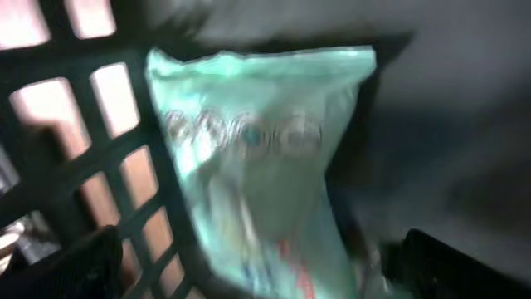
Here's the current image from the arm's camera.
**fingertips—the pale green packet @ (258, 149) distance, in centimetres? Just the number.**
3.6

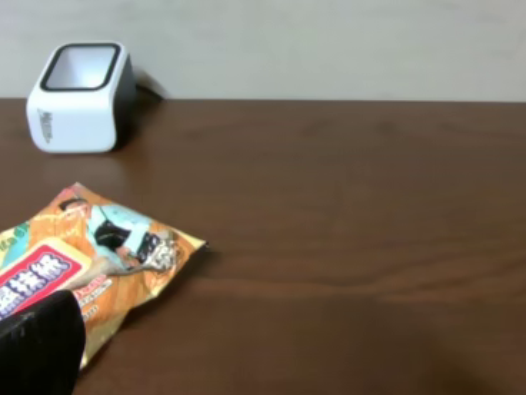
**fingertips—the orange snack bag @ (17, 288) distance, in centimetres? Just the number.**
25.6

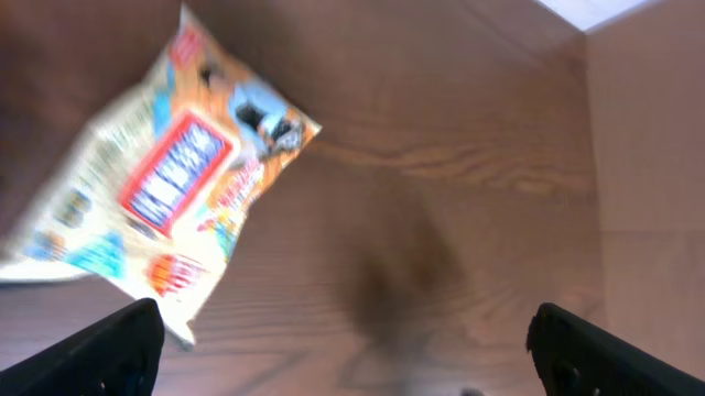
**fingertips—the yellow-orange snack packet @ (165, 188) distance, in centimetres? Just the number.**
20.4

